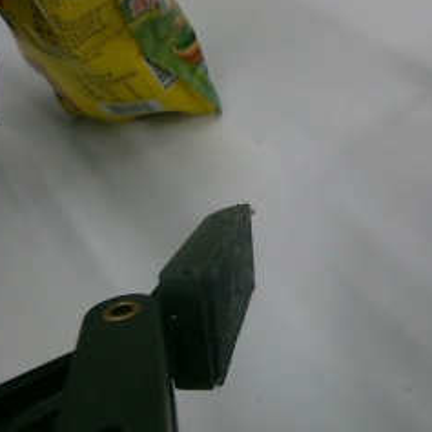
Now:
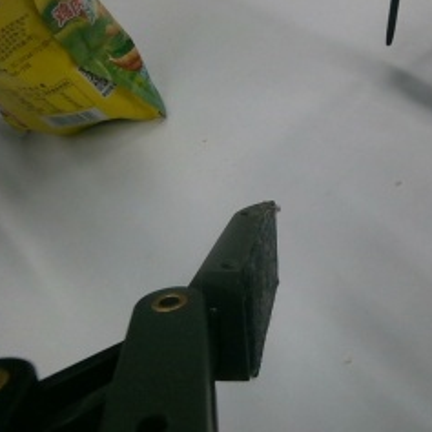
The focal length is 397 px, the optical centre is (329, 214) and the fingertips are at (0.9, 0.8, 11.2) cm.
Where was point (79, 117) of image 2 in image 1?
[137, 107]
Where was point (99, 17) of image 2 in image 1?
[170, 9]
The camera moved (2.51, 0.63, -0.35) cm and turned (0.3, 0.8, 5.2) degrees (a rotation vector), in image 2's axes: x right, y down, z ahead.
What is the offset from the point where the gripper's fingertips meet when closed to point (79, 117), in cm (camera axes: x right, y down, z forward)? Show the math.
In image 1: (137, 107)
Lens distortion: small
With the camera's turn undone = (137, 107) rotated by (-0.3, -0.8, -5.2) degrees = (121, 127)
Shift in x = 121 - 79 = 42 px
Pixels from centre = 121 - 329 = -208 px
Depth = (focal length * move right - pixels from centre * move ahead) / shift = (397 * 2.51 - (-208) * (-0.35)) / 42 = (996.47 - 72.8) / 42 = 923.67 / 42 = 22.0 cm
Right of the camera = (x - centre x) * depth / focal length = (79 - 329) * 22.0 / 397 = -13.9 cm
Down from the camera = (y - centre y) * depth / focal length = (117 - 214) * 22.0 / 397 = -5.4 cm
Offset = (right, down, depth) - fingertips = (-13.9, -5.4, 22.0) - (0.9, 0.8, 11.2) = (-14.8, -6.2, 10.8) cm
Between the fingers? no
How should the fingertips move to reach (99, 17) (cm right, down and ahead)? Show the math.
In image 1: (170, 9)
Lens distortion: small
With the camera's turn undone = (170, 9) rotated by (-0.3, -0.8, -5.2) degrees = (146, 26)
Shift in x = 146 - 99 = 47 px
Pixels from centre = 146 - 329 = -183 px
Depth = (focal length * move right - pixels from centre * move ahead) / shift = (397 * 2.51 - (-183) * (-0.35)) / 47 = (996.47 - 64.05) / 47 = 932.42 / 47 = 19.8 cm
Right of the camera = (x - centre x) * depth / focal length = (99 - 329) * 19.8 / 397 = -11.5 cm
Down from the camera = (y - centre y) * depth / focal length = (17 - 214) * 19.8 / 397 = -9.8 cm
Offset = (right, down, depth) - fingertips = (-11.5, -9.8, 19.8) - (0.9, 0.8, 11.2) = (-12.4, -10.6, 8.6) cm
Between the fingers? no
